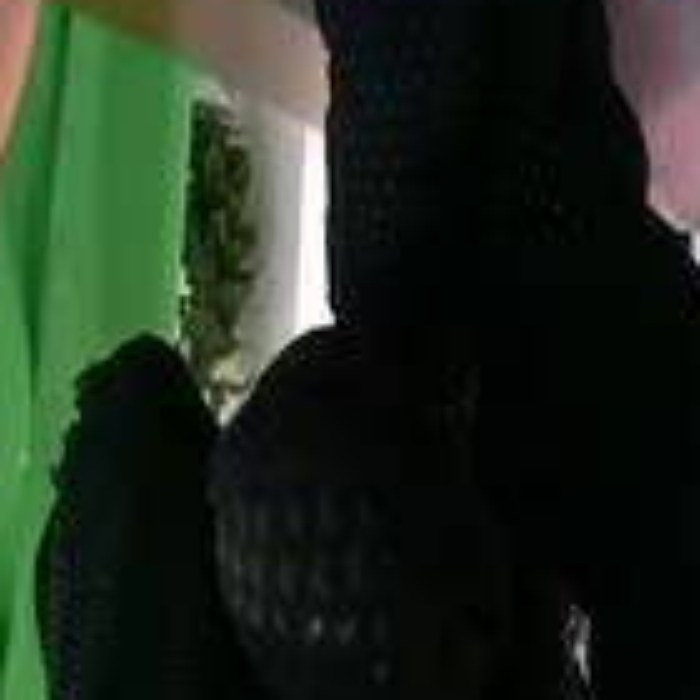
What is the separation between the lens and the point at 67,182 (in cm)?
111.2

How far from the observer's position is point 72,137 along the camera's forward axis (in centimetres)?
111.4

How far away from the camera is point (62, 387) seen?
113.0 centimetres

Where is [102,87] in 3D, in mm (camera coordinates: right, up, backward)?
(-506, 301, -1147)

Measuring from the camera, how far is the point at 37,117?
42.36 inches

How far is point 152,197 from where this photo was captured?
1222mm

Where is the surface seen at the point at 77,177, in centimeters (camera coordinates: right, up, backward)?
(-55.0, 19.6, -112.5)

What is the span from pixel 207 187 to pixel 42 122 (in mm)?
1037

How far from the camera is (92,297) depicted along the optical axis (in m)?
1.157

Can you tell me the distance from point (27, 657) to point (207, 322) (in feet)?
3.644

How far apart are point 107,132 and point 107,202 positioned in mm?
80

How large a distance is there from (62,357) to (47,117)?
0.266 meters

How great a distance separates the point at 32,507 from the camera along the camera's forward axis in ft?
3.633

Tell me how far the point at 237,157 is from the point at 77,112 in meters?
1.096

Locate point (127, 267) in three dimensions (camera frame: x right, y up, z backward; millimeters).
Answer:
(-478, 99, -1200)

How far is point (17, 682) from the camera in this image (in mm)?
1091

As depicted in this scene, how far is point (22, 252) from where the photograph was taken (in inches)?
42.06
